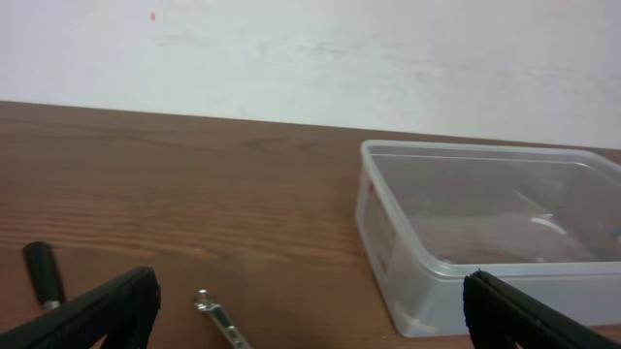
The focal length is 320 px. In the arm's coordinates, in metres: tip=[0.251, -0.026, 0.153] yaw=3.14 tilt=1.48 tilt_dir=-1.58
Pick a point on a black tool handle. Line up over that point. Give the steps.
Black tool handle: at (37, 250)
Where the gripper would land: below the image
Offset right in the image ≈ -0.235 m
Offset up in the image ≈ 0.144 m
Image right, in the arm's axes = (cos(yaw), sin(yaw)) = (cos(3.14), sin(3.14)) = (-1.000, 0.002)
Image up, in the arm's axes = (-sin(yaw), cos(yaw)) = (-0.002, -1.000)
Move = offset right × image right + offset up × image up = -0.235 × (-1.000, 0.002) + 0.144 × (-0.002, -1.000) = (0.235, -0.144) m
Goal = tip + move = (0.251, -0.026) + (0.235, -0.144) = (0.486, -0.170) m
Length of the move = √(0.235² + (-0.144)²) = 0.276 m
Lined up before the move (within 0.02 m)? 0.276 ≥ 0.02, so no
